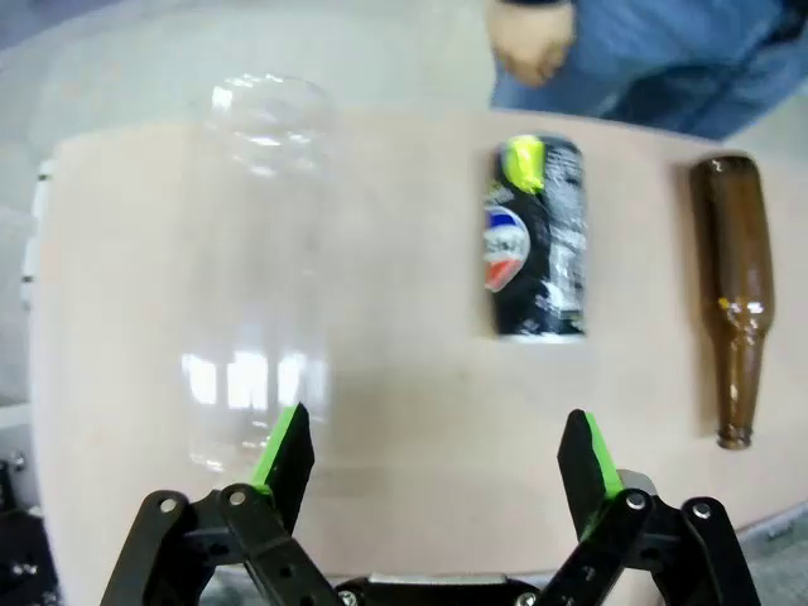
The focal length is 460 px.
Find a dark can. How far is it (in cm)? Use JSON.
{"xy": [534, 201], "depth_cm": 23.0}
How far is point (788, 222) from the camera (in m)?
0.275
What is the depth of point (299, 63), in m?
1.238
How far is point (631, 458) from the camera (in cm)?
26.5
